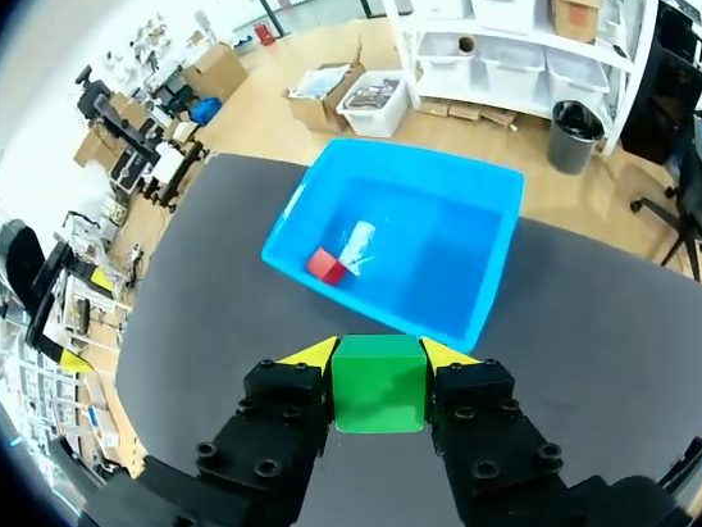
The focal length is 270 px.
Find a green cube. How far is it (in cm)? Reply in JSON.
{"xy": [378, 369], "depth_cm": 9.6}
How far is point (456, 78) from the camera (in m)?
1.145
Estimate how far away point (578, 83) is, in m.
0.824
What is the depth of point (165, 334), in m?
0.341
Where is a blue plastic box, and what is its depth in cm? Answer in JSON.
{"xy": [419, 222], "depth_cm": 30.8}
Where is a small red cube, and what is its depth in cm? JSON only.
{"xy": [322, 264], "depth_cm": 28.6}
